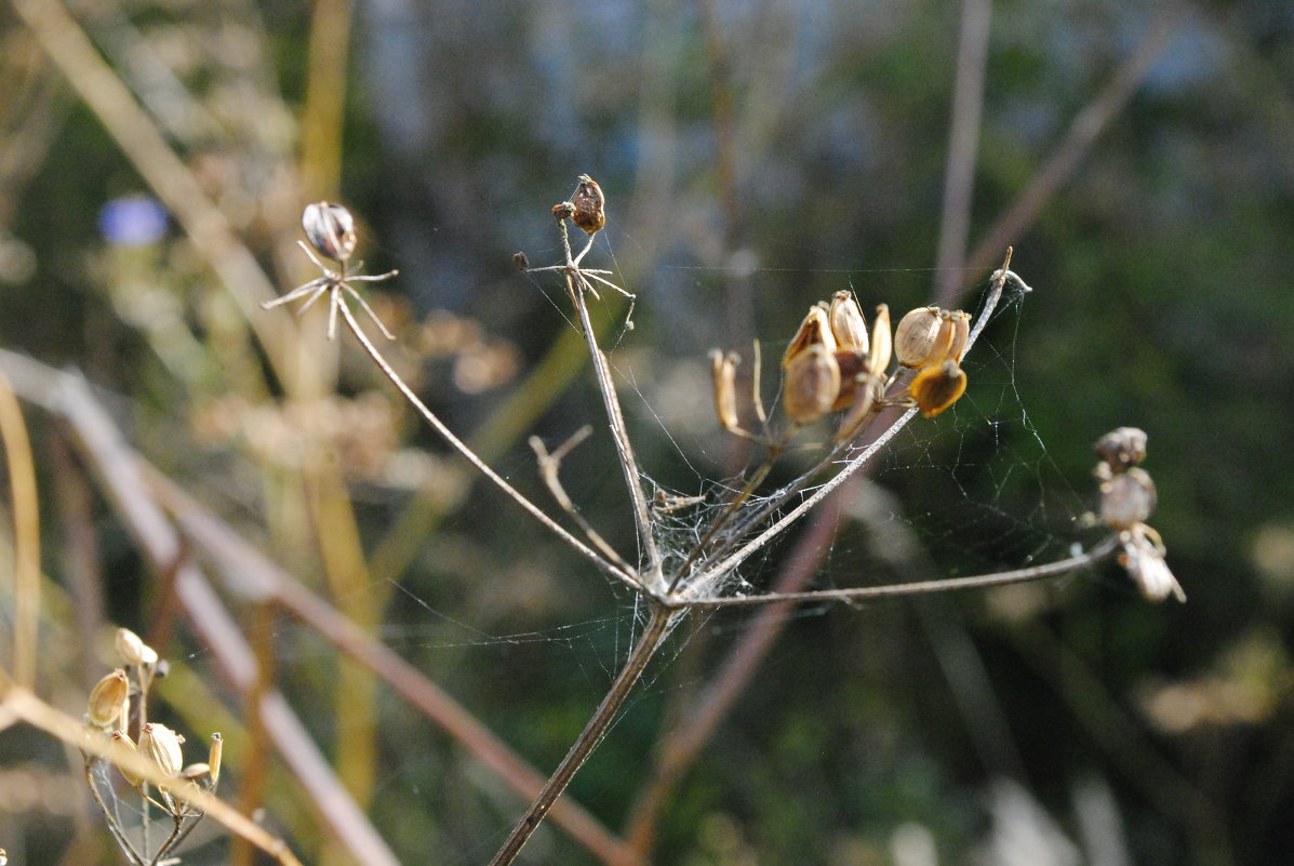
Side to side, the width of the thin branch seen at (915, 586) is about 0.1 centimetres.
As the crow flies, the papery seed capsule seen at (810, 385) to the thin branch seen at (915, 586) is 1.7 centimetres.
Judging from the image, the thin branch seen at (915, 586) is about 3.4 centimetres long.
